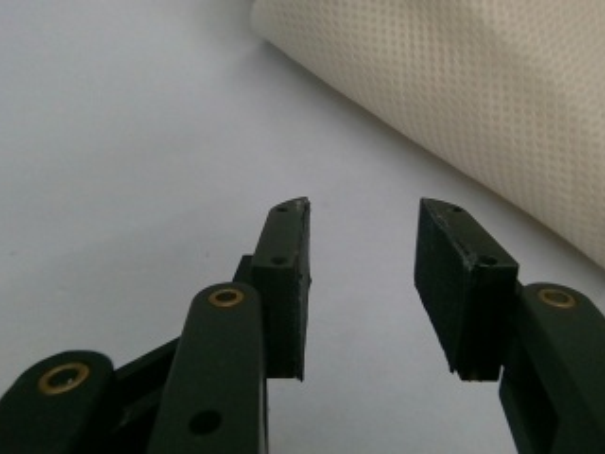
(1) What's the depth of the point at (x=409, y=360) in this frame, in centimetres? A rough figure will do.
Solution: Roughly 16 centimetres from the viewpoint.
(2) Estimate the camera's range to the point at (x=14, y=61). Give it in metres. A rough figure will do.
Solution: Roughly 0.20 metres from the viewpoint.
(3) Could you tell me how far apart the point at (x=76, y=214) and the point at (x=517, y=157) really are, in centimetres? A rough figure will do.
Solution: It comes to 19 centimetres.
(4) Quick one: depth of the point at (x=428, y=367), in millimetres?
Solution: Somewhere near 162 millimetres.
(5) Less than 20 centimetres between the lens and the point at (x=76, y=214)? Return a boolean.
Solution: True
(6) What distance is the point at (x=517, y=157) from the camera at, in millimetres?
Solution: The point at (x=517, y=157) sits about 179 millimetres away.
